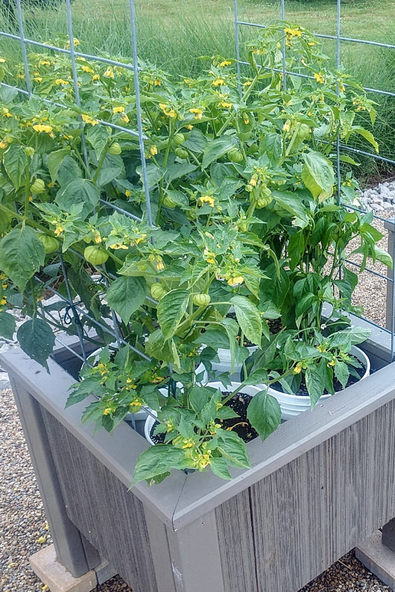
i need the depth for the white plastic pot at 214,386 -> Around 255.4 cm.
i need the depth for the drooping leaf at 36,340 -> Around 237.0 cm.
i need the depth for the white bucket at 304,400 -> Around 246.0 cm.
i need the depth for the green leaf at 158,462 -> Around 205.4 cm.
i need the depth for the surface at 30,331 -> Around 237.6 cm.
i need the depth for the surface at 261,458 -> Around 220.9 cm.
